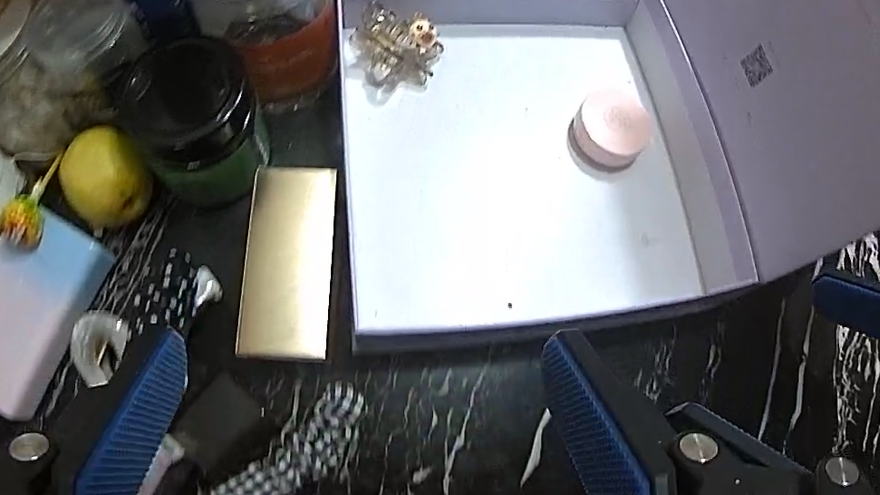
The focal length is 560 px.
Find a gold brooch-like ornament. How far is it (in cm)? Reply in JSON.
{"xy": [395, 47], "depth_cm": 34.0}
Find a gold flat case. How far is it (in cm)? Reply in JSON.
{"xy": [286, 265], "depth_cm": 27.4}
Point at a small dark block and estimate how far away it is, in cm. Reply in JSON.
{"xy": [224, 424], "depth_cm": 24.4}
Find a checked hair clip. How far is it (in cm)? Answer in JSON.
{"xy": [294, 455], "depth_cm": 24.0}
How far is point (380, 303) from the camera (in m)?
0.299
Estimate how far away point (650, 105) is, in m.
0.349
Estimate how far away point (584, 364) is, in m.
0.097
